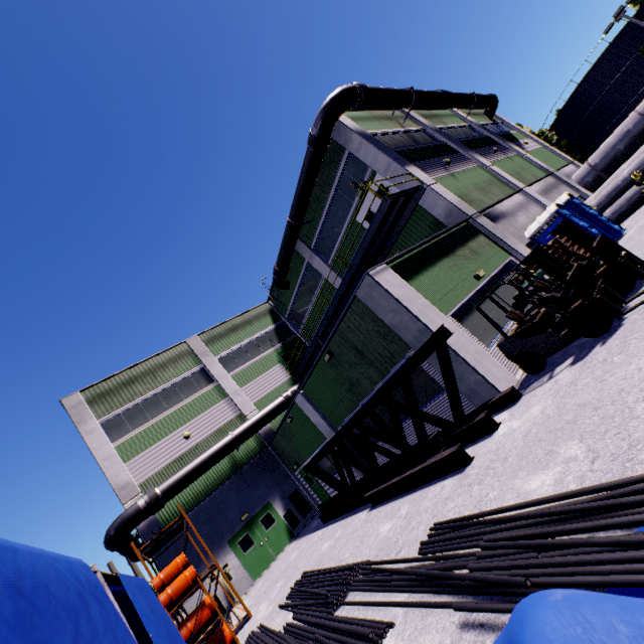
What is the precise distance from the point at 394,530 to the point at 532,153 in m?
32.0

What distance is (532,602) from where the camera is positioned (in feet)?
7.42

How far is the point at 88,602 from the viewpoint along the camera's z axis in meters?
2.37

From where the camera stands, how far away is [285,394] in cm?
2264

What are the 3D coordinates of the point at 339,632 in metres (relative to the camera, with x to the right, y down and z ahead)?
(0.29, 5.17, 5.36)

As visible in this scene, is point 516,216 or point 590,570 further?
point 516,216

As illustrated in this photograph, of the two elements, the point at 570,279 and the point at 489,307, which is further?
the point at 489,307

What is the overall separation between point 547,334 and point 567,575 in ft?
19.9

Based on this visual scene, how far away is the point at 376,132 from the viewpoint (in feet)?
60.0

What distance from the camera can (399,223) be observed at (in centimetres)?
1698

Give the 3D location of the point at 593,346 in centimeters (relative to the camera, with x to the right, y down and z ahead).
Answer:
(566, 51, 672)

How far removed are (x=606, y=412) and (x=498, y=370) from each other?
434cm

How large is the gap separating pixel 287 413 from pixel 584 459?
14.6 m

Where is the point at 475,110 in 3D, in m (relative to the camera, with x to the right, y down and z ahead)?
(14.81, -20.44, 31.08)

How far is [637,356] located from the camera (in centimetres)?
503

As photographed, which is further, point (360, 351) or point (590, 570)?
point (360, 351)

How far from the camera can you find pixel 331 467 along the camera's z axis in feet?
56.5

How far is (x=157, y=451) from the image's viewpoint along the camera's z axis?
19.4 metres

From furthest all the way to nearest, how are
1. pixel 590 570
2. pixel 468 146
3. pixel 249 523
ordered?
pixel 468 146 > pixel 249 523 > pixel 590 570

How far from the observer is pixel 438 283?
35.7ft

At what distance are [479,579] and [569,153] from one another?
59157 mm

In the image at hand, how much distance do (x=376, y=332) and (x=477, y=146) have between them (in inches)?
799

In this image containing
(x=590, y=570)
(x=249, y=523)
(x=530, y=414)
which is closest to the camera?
(x=590, y=570)
